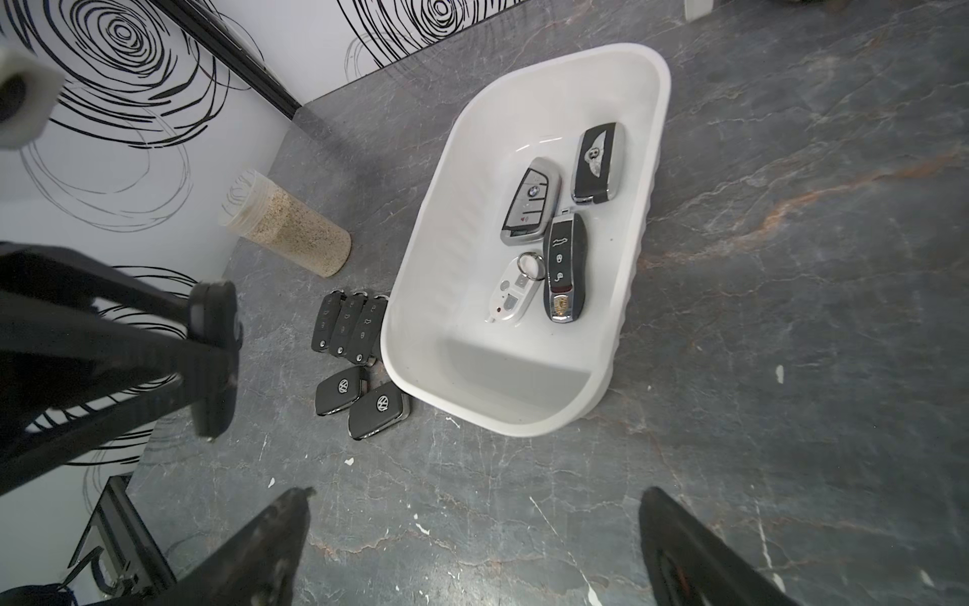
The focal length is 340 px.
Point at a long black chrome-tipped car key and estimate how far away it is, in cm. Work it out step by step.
Pixel: (567, 238)
Opposite edges: (547, 265), (585, 265)
Size in the image = 585 − 547 = 38 px
Physical size ≈ 2.6 cm
Depth = focal length × physical size ÷ size in the image = 340 × 2.6 ÷ 38 = 23.3 cm
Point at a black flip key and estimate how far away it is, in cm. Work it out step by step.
Pixel: (381, 409)
Opposite edges: (368, 393), (385, 427)
Size in the image = √((385 − 368)² + (427 − 393)²) = 38 px
Physical size ≈ 3.4 cm
Depth = focal length × physical size ÷ size in the image = 340 × 3.4 ÷ 38 = 30.4 cm
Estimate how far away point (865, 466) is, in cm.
15.2
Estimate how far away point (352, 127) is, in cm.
54.6
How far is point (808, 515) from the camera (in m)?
0.156
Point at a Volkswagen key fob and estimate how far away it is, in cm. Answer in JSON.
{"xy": [328, 312], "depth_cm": 37.8}
